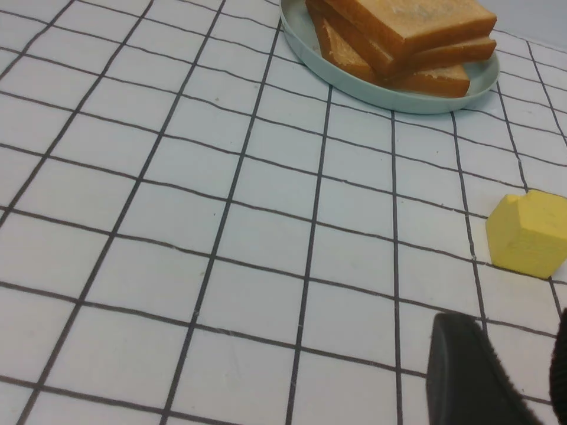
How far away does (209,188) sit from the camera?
0.290m

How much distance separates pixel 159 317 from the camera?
0.757ft

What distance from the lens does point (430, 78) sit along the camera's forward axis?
0.401 meters

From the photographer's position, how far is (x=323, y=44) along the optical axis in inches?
15.76

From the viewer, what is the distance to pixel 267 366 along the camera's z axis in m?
0.226

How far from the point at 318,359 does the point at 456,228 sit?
13.1 cm

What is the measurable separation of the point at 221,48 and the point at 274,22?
2.58 inches

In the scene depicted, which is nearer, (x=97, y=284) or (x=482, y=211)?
(x=97, y=284)

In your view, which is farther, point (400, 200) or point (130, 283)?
point (400, 200)

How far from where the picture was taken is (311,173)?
1.043 ft

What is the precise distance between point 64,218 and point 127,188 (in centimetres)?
3.5

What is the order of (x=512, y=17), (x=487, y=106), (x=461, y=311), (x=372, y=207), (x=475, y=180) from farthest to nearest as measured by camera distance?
(x=512, y=17) > (x=487, y=106) > (x=475, y=180) > (x=372, y=207) > (x=461, y=311)

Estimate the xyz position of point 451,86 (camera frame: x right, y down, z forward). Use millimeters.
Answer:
(129, -97, 407)

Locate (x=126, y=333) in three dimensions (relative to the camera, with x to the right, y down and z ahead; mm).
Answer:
(-64, 50, 222)

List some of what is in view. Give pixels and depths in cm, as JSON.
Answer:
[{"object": "yellow cube", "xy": [530, 233], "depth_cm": 27.7}]

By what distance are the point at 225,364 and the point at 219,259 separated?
0.055 metres

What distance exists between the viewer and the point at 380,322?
25.4cm

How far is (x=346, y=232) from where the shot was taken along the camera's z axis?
29.0cm
